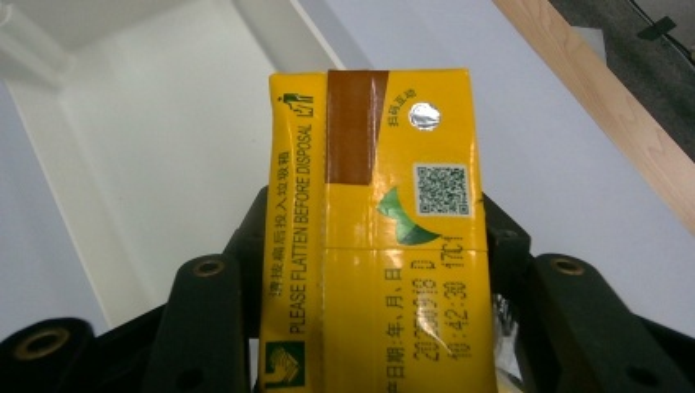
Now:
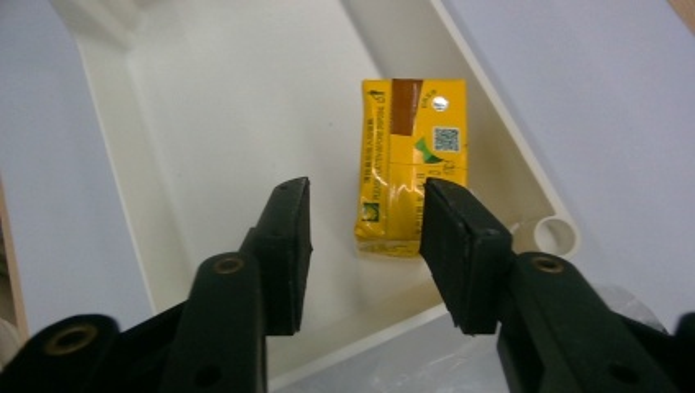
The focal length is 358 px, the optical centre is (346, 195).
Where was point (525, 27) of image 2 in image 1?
[407, 46]
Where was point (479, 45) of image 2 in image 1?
[372, 63]
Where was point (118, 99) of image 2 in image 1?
[55, 135]
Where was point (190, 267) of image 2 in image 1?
[140, 278]
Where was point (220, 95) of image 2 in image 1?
[153, 124]
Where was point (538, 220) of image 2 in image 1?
hidden
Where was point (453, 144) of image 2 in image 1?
moved
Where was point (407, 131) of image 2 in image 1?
moved
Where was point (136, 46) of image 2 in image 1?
[67, 86]
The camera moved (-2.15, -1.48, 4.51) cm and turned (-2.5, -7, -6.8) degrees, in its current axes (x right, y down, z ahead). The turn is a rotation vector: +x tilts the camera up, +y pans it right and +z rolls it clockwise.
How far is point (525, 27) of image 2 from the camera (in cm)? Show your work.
Same point in image 1: (407, 46)
Lens distortion: small
Without the rotation = (407, 46) rotated by (2.5, 7, 6.8) degrees = (474, 34)
Disparity in x = 474 - 525 = -51 px
Pixels from centre = 474 - 346 = 128 px
Depth = (focal length * move right - pixels from centre * move ahead) / disparity = (358 * (-2.15) - 128 * 4.51) / (-51) = (-769.7 - 577.28) / (-51) = -1346.98 / (-51) = 26.4 cm
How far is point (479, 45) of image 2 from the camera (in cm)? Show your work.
Same point in image 1: (372, 63)
Lens distortion: small
Without the rotation = (372, 63) rotated by (2.5, 7, 6.8) degrees = (434, 49)
Disparity in x = 434 - 479 = -45 px
Pixels from centre = 434 - 346 = 88 px
Depth = (focal length * move right - pixels from centre * move ahead) / disparity = (358 * (-2.15) - 88 * 4.51) / (-45) = (-769.7 - 396.88) / (-45) = -1166.58 / (-45) = 25.9 cm
